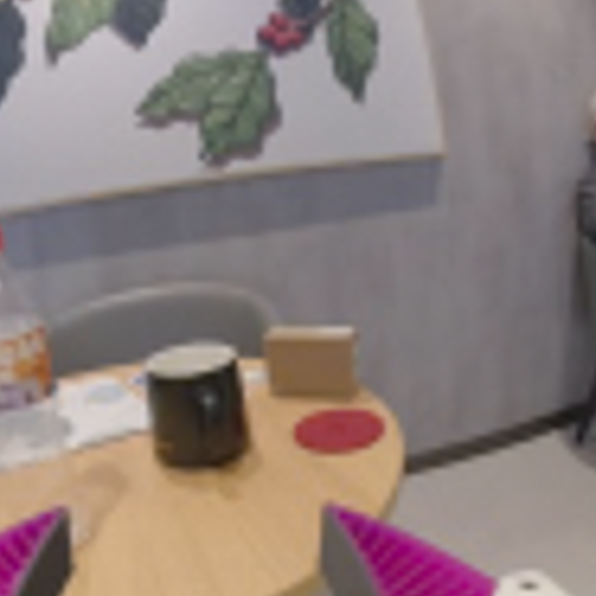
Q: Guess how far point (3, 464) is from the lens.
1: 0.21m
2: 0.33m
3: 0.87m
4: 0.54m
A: 2
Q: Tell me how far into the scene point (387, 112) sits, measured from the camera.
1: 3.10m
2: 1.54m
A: 2
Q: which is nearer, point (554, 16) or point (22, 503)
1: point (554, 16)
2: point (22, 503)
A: 2
